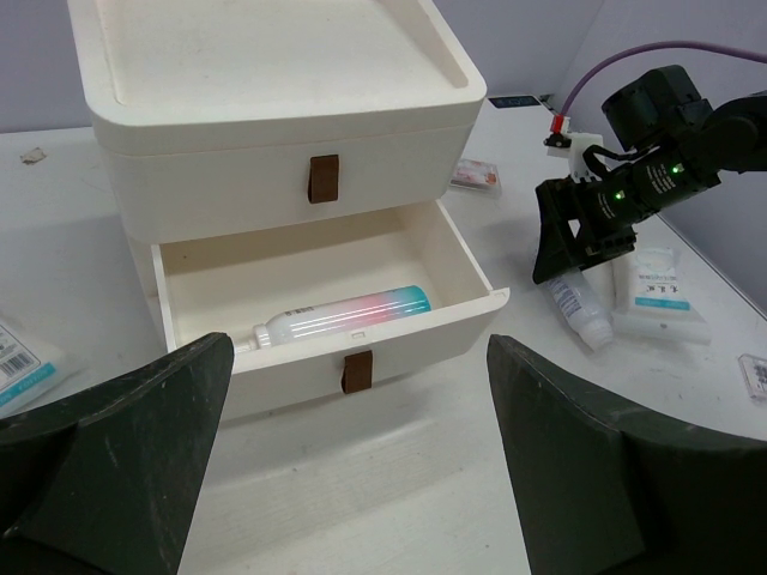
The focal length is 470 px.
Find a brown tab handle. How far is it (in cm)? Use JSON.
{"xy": [324, 167], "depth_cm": 32.6}
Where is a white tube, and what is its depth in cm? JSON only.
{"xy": [579, 304], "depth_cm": 53.8}
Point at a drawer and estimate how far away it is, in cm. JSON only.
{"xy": [219, 284], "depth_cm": 40.1}
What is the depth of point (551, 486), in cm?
9.6
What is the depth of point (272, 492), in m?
0.39
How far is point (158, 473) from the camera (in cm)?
10.2
